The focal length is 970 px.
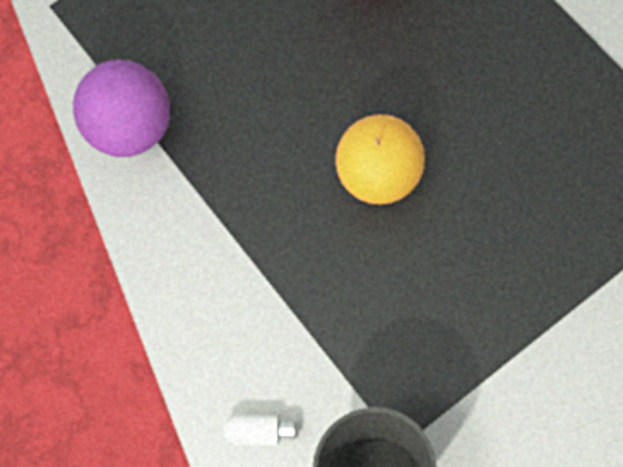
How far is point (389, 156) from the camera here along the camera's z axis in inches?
26.43

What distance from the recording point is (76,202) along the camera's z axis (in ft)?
5.855

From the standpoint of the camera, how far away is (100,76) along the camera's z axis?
27.61 inches

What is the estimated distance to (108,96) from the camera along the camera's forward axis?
694 millimetres

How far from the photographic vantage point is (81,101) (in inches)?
27.67
